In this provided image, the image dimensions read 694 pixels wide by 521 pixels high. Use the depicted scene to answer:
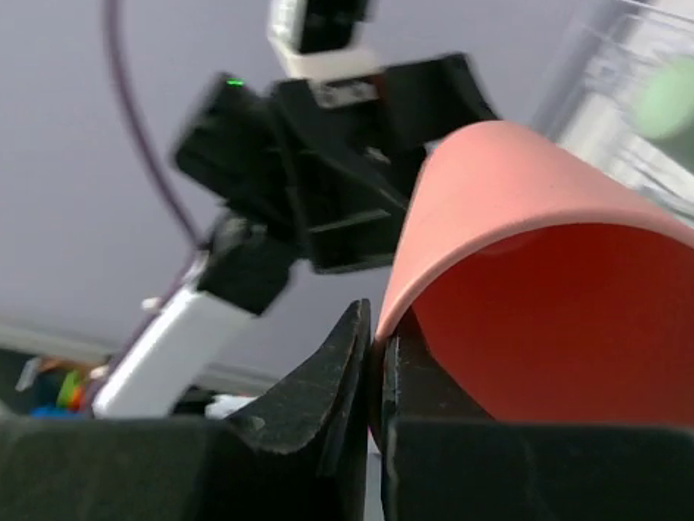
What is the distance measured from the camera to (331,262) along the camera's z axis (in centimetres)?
30.1

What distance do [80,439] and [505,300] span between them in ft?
0.585

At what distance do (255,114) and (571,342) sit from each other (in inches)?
10.21

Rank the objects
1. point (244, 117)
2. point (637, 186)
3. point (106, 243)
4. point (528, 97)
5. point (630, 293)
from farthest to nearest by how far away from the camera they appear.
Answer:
point (106, 243) > point (528, 97) > point (637, 186) > point (244, 117) > point (630, 293)

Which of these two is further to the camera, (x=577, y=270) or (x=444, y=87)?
(x=444, y=87)

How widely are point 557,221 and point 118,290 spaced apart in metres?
0.793

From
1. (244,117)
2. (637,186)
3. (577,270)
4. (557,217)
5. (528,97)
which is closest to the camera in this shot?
(557,217)

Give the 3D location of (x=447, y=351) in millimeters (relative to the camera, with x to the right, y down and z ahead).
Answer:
(31, 28, 176)

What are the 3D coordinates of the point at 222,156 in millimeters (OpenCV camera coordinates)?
(-78, -66, 370)

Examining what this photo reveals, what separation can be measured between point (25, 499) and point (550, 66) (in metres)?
0.770

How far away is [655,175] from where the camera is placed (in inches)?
21.99

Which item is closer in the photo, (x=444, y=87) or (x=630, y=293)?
(x=630, y=293)

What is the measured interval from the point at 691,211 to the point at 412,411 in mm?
529

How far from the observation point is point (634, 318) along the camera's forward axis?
15.7cm

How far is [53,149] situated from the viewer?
705 mm

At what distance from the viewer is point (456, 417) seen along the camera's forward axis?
7.6 cm

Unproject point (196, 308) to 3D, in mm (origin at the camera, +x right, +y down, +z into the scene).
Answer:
(-110, 35, 440)

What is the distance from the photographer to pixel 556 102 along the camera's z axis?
725mm

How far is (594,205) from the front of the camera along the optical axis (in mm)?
102

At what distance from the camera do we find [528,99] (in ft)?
2.383

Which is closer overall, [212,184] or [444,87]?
[444,87]

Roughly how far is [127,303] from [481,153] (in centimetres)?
74.7

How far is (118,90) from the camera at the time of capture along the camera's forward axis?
2.166 ft
